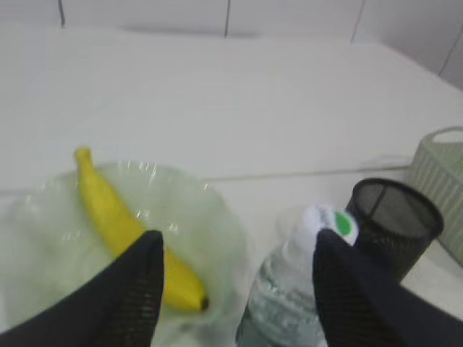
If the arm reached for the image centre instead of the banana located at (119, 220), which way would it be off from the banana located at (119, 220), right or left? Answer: right
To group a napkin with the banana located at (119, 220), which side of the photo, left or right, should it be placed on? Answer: left
